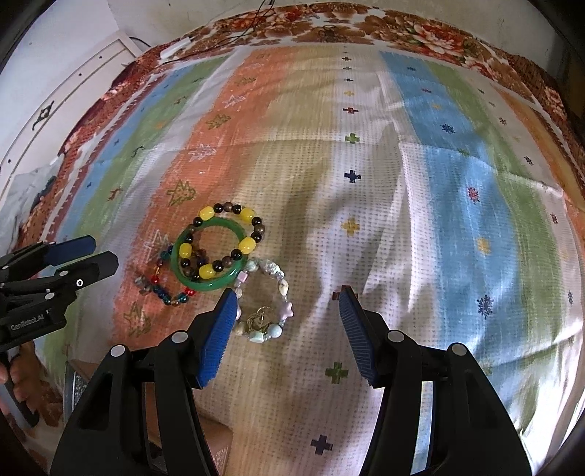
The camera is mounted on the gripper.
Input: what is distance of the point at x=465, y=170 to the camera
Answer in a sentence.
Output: The estimated depth of the point at x=465, y=170 from the camera is 0.191 metres.
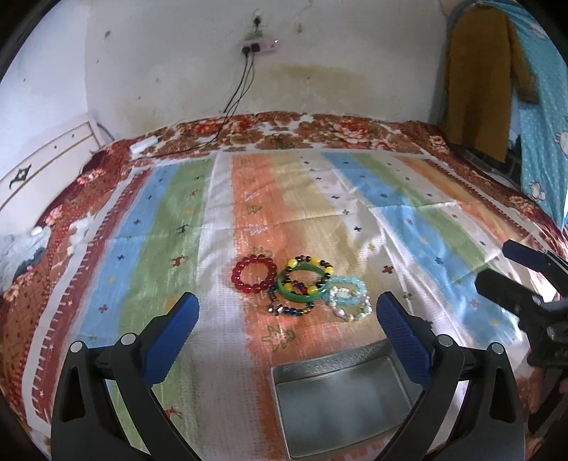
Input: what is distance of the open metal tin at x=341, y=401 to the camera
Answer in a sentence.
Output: The estimated depth of the open metal tin at x=341, y=401 from the camera is 0.175 metres.
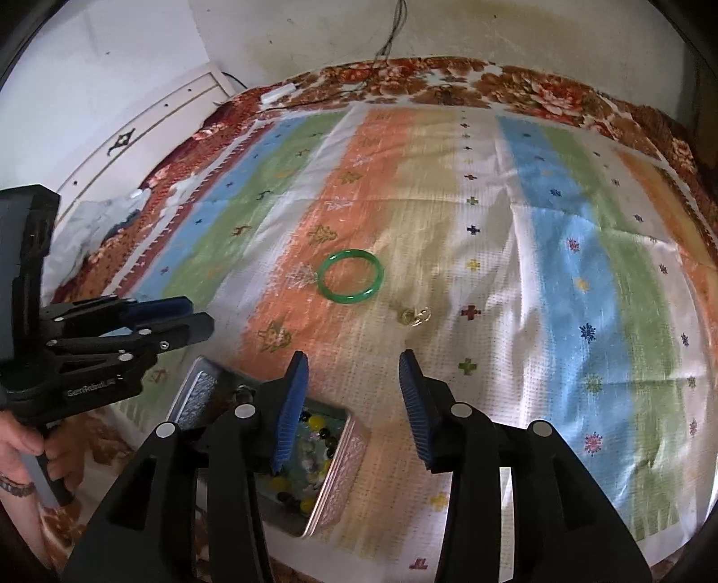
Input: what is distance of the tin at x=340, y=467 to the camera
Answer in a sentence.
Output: The estimated depth of the tin at x=340, y=467 from the camera is 0.141 metres.
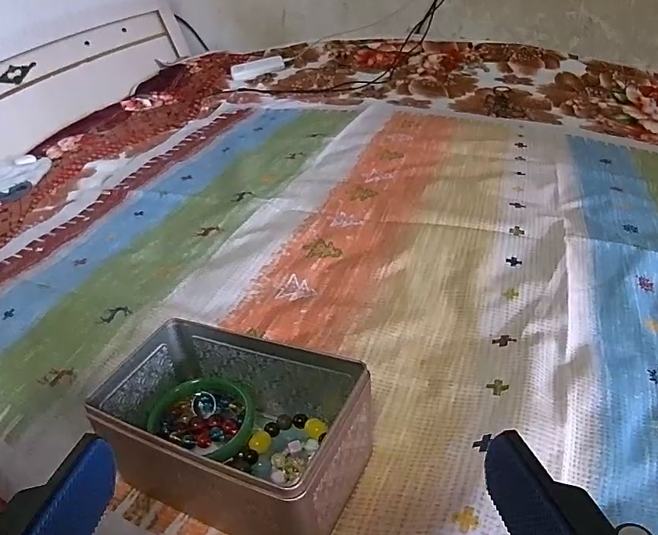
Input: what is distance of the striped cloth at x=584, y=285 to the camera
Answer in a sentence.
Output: The estimated depth of the striped cloth at x=584, y=285 from the camera is 0.401 metres.
